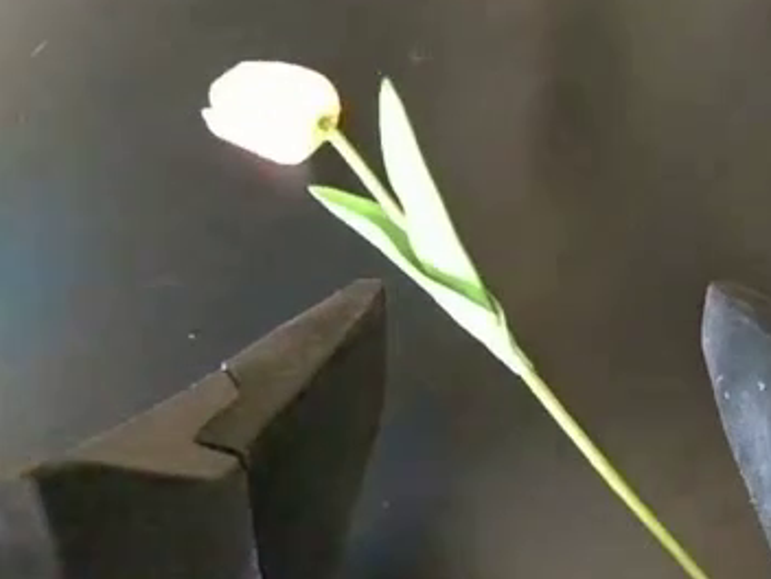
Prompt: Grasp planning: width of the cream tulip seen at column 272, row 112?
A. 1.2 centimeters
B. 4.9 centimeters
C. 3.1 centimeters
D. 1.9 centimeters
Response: B.

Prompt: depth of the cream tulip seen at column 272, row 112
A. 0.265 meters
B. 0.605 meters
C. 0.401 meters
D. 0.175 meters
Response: A.

